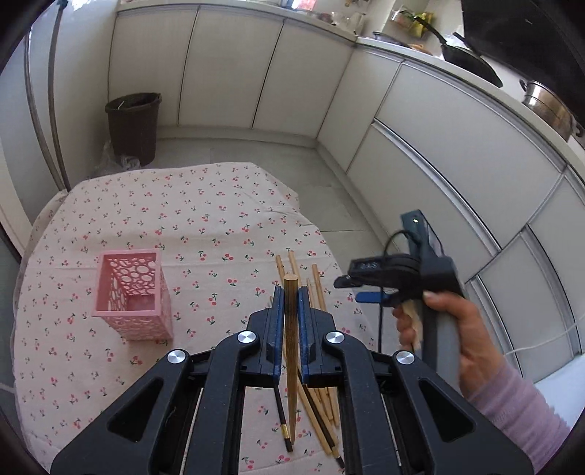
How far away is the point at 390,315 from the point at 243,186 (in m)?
0.616

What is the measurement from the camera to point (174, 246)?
328 mm

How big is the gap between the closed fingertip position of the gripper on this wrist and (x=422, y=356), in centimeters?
14.5

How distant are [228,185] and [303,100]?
2.917 ft

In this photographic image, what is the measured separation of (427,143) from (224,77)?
91.8 cm

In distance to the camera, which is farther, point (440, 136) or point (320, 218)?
point (320, 218)

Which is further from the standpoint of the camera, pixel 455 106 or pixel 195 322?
pixel 455 106

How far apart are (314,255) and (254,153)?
0.882m

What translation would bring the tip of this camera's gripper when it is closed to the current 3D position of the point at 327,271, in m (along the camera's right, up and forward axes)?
(0.061, -0.023, 0.264)

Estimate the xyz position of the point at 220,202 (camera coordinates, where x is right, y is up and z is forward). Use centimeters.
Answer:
(-13.9, 6.9, 41.6)

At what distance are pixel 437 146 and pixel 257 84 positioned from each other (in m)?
0.859

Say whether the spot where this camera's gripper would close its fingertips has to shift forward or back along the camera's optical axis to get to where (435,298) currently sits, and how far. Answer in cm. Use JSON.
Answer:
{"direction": "forward", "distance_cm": 4.3}

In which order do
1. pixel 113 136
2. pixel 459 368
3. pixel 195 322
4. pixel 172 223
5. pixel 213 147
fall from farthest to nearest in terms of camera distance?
pixel 213 147 → pixel 113 136 → pixel 172 223 → pixel 195 322 → pixel 459 368

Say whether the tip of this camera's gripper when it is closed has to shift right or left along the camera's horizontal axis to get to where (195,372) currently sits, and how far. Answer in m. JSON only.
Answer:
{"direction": "left", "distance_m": 0.032}

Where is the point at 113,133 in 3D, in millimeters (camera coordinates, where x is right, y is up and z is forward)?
(-731, 430, 625)

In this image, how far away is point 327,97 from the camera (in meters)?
1.067

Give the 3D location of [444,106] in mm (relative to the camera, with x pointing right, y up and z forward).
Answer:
(500, 437, 520)

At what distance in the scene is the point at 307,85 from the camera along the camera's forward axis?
0.982 metres

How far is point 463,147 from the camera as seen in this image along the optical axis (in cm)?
49.8

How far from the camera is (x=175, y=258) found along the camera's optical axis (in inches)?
12.47

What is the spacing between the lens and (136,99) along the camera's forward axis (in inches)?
27.09

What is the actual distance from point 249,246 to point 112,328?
258mm

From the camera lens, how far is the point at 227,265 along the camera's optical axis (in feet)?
1.119

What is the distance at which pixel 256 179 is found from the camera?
49.9 cm

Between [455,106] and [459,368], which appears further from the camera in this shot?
[455,106]

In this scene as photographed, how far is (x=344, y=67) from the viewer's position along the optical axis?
92.7 cm

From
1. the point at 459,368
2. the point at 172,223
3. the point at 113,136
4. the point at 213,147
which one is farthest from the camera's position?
the point at 213,147
